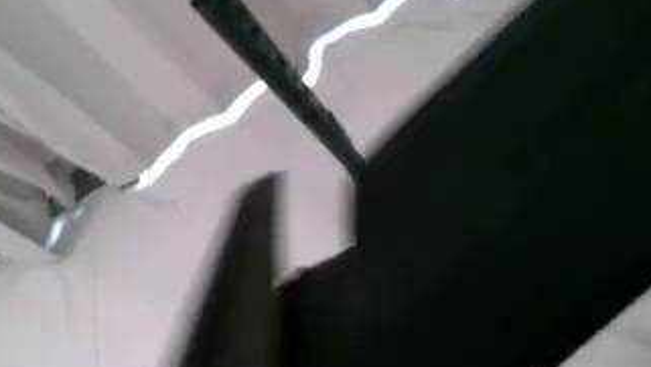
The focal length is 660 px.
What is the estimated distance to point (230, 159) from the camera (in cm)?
161.8

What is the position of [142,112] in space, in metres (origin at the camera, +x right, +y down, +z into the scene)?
(-0.467, -0.178, 1.641)

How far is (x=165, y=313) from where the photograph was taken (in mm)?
1464

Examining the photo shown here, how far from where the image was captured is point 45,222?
176.4cm

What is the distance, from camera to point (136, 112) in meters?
1.63

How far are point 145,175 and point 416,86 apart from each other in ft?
2.48

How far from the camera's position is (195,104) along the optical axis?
167.9 centimetres

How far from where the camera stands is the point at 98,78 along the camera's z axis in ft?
5.01

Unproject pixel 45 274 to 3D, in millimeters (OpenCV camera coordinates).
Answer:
(-771, 253, 1724)

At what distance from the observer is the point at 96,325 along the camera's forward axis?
5.074ft

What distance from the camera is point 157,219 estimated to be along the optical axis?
1.63 m

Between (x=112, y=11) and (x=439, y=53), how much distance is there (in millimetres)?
723

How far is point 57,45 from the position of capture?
143.3cm

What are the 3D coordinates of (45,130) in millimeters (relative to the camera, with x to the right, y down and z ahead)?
(-680, -127, 1536)
